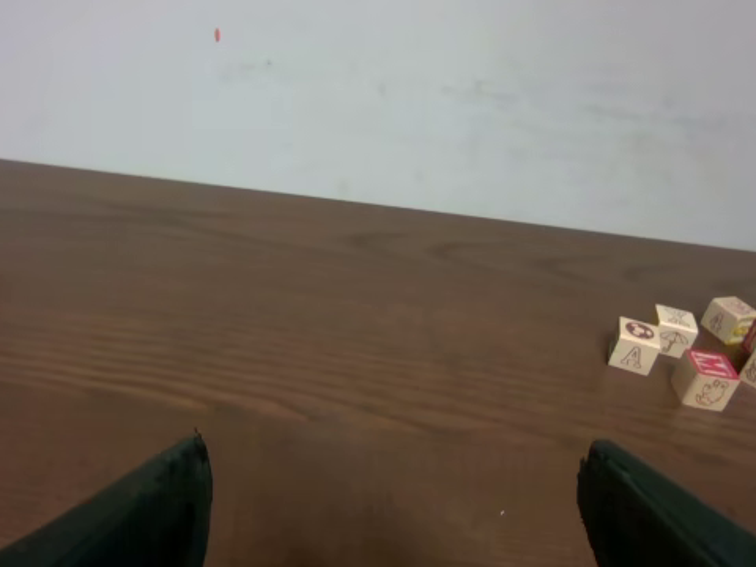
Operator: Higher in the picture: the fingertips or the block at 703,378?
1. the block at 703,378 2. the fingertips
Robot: 1
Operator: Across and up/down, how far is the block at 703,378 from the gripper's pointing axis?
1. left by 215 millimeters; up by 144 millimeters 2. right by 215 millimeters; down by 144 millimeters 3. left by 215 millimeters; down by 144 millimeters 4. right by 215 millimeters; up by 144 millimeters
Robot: 2
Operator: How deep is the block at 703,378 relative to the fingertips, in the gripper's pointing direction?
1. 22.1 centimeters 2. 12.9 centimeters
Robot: 1
